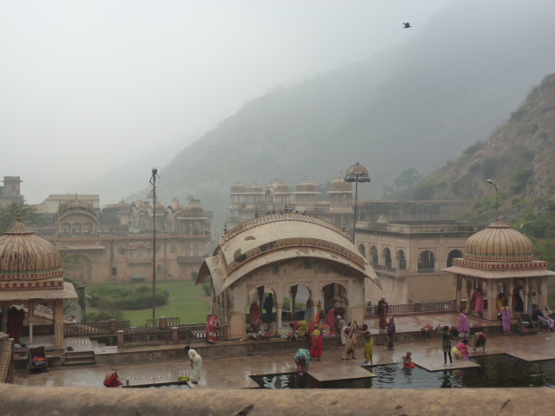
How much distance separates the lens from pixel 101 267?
47500 millimetres

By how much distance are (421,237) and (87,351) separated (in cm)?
2074

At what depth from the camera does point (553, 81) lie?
65.8 metres

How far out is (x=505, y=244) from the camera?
19359mm

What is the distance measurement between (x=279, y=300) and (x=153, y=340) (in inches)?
143

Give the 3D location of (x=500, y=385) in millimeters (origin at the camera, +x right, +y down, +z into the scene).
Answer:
(5174, 4109, 13680)

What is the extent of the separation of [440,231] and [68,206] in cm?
3245

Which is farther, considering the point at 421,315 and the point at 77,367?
the point at 421,315

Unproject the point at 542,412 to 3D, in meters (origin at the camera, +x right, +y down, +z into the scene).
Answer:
(1.30, 1.01, 2.89)

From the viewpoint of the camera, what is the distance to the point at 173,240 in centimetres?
5091

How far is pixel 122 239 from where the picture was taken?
160ft

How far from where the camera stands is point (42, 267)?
15.6m

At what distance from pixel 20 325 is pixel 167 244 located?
34.2 metres

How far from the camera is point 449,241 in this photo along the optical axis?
3195cm

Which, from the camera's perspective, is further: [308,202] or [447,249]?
[308,202]

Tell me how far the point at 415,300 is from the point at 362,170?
787 cm

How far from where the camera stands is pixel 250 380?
45.0 feet

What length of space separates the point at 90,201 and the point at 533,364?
216ft

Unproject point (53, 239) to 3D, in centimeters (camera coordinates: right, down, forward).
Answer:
(-1738, 245, 4578)

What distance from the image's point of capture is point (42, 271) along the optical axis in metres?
15.6

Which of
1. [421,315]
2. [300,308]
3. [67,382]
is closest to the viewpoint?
[67,382]

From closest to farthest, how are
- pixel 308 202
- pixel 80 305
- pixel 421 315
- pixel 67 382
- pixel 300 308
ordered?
pixel 67 382 → pixel 421 315 → pixel 80 305 → pixel 300 308 → pixel 308 202

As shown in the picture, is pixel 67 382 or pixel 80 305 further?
pixel 80 305
